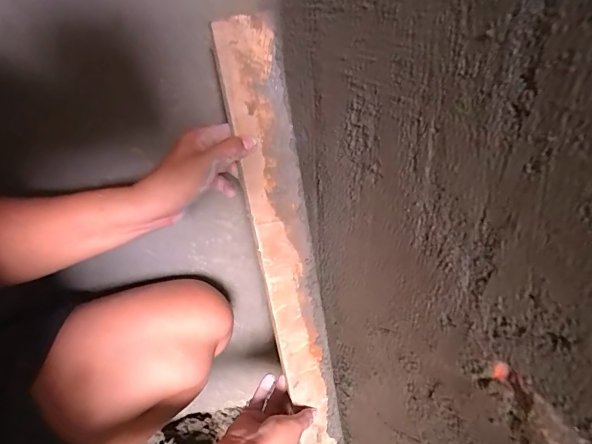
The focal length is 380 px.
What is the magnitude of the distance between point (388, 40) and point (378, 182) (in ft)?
0.34

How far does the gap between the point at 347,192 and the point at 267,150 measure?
3.93 inches

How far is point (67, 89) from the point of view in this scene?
445 mm

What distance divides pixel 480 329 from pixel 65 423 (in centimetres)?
41.8

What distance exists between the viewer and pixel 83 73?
443 millimetres

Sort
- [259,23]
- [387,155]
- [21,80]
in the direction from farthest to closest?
[21,80] → [259,23] → [387,155]

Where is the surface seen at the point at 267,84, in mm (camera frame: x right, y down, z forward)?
(-30, -140, 400)

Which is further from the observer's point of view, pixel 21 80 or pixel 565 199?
pixel 21 80

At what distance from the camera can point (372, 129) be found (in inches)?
12.26

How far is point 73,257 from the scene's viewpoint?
15.08 inches

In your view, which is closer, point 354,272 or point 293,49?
point 354,272

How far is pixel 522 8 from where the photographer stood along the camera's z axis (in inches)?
6.57

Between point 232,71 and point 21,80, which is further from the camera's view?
point 21,80

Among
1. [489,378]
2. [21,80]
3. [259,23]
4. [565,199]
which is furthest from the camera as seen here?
[21,80]

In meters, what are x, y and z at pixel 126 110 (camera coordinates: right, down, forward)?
(-0.204, -0.133, 0.463)

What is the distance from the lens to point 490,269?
0.22m

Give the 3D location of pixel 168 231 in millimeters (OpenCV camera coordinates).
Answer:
(-183, 14, 541)

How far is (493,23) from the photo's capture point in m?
0.18

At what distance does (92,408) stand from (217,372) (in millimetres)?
301

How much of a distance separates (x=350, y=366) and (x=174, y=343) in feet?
0.73

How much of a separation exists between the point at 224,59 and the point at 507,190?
0.971 ft

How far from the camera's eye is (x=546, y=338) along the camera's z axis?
0.624ft

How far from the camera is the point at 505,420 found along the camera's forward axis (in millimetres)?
230
